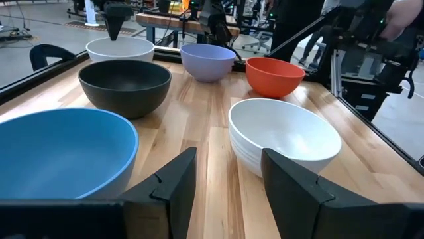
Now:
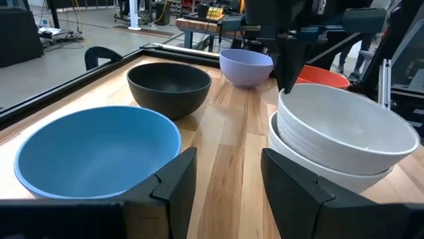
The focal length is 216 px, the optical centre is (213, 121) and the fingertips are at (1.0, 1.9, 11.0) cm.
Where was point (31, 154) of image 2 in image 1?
out of view
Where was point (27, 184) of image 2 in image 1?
out of view
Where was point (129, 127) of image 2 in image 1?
[83, 130]
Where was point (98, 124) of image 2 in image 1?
[46, 129]
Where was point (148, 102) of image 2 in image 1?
[104, 102]
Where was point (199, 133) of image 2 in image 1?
[162, 131]
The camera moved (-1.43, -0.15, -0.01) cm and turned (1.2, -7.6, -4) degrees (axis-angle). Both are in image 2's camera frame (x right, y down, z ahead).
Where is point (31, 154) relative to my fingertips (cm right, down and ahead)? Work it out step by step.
Same point in image 1: out of view, so can't triangulate
Depth by eye: about 18.7 cm
Right of the camera: about -16.0 cm
Down from the camera: about 2.9 cm
From the fingertips = (right, down, depth) - fingertips = (-16.0, 2.9, 18.7) - (1.0, 1.9, 11.0) = (-17.0, 1.0, 7.7) cm
Would closing now pinch that exact spot? no
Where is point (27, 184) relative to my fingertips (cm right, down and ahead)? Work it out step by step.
Same point in image 1: out of view, so can't triangulate
Depth by eye: about 15.6 cm
Right of the camera: about -13.7 cm
Down from the camera: about 4.6 cm
From the fingertips = (right, down, depth) - fingertips = (-13.7, 4.6, 15.6) - (1.0, 1.9, 11.0) = (-14.7, 2.7, 4.6) cm
Would closing now pinch that exact spot? no
